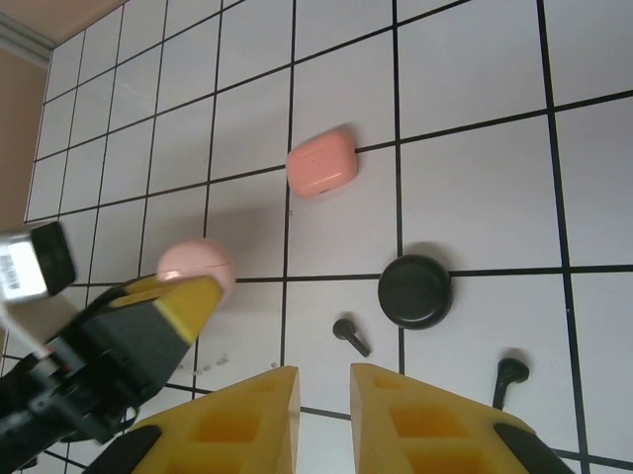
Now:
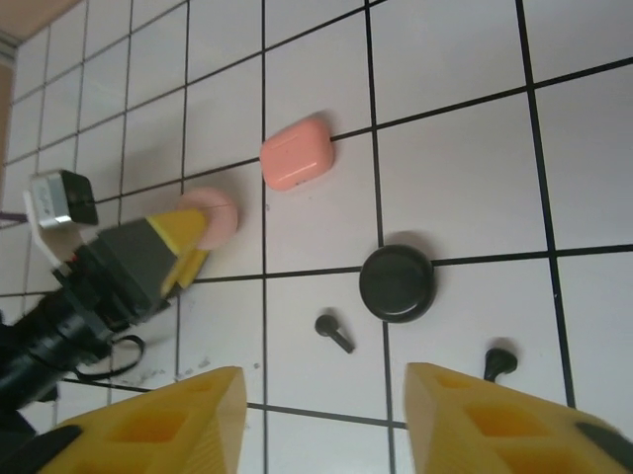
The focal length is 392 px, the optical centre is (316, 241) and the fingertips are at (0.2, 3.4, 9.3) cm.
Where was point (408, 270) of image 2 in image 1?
[425, 279]
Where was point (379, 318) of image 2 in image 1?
[395, 324]
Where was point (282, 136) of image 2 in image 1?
[308, 146]
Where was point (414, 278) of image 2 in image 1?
[432, 288]
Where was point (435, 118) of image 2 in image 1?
[457, 135]
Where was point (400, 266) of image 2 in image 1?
[418, 275]
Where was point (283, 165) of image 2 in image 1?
[308, 174]
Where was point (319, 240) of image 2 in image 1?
[340, 247]
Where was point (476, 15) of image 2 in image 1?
[500, 39]
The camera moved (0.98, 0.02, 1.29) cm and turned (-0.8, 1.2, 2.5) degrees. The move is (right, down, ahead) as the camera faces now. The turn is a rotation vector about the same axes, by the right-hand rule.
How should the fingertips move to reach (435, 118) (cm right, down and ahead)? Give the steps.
In image 1: (457, 135)
Lens distortion: small
Without the rotation = (457, 135) rotated by (0.8, -1.2, -2.5) degrees = (443, 124)
Shift in x = 443 - 435 = 8 px, too small to triangulate
Depth ≈ 25.8 cm
Right of the camera = (x - centre x) · depth / focal length = (435 - 316) · 25.8 / 392 = 7.8 cm
Down from the camera = (y - centre y) · depth / focal length = (118 - 241) · 25.8 / 392 = -8.1 cm
From the fingertips = (right, down, depth) - fingertips = (7.8, -8.1, 25.8) - (0.2, 3.4, 9.3) = (7.6, -11.5, 16.5) cm
Would closing now pinch that exact spot? no
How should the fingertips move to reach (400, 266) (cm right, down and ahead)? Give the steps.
In image 1: (418, 275)
Lens distortion: small, but the point shifts too little to triangulate reliably
Depth ≈ 24.1 cm
Right of the camera = (x - centre x) · depth / focal length = (400 - 316) · 24.1 / 392 = 5.2 cm
Down from the camera = (y - centre y) · depth / focal length = (266 - 241) · 24.1 / 392 = 1.5 cm
From the fingertips = (right, down, depth) - fingertips = (5.2, 1.5, 24.1) - (0.2, 3.4, 9.3) = (5.0, -1.9, 14.8) cm
Would closing now pinch that exact spot? no
